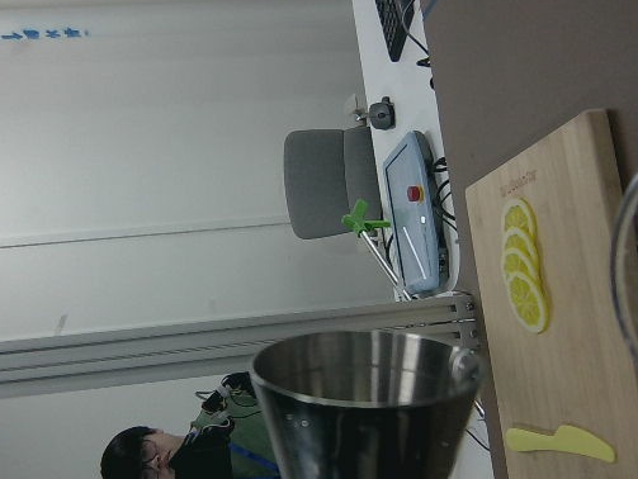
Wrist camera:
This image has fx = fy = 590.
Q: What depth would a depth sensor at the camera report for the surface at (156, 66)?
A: 276 centimetres
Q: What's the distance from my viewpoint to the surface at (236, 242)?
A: 265 centimetres
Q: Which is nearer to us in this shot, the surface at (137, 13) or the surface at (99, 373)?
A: the surface at (99, 373)
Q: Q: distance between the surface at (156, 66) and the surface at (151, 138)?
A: 35 centimetres
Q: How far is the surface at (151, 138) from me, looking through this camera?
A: 269 centimetres
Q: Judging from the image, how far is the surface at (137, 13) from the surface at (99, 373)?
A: 215 centimetres
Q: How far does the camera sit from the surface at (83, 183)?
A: 261 centimetres
